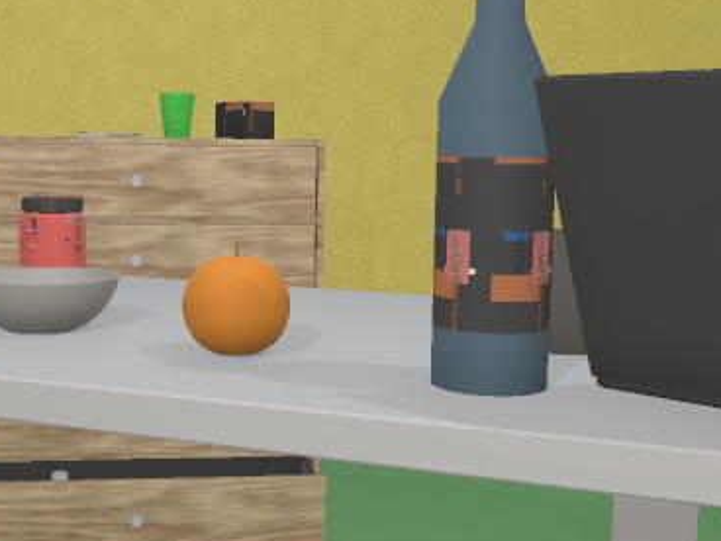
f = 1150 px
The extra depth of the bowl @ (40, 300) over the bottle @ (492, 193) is 6 inches.
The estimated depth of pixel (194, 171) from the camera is 90 inches.
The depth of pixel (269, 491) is 87 inches.
